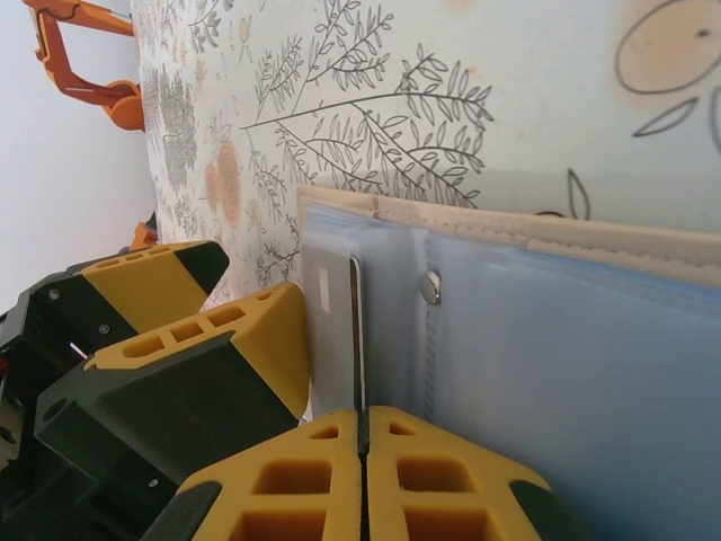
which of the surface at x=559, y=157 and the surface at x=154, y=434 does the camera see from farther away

the surface at x=154, y=434

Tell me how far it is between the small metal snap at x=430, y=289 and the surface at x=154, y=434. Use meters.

0.076 metres

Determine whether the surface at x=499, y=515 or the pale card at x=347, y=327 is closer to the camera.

the surface at x=499, y=515

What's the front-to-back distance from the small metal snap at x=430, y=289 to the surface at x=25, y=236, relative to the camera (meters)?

0.465 metres

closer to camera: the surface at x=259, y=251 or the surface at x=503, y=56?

the surface at x=503, y=56

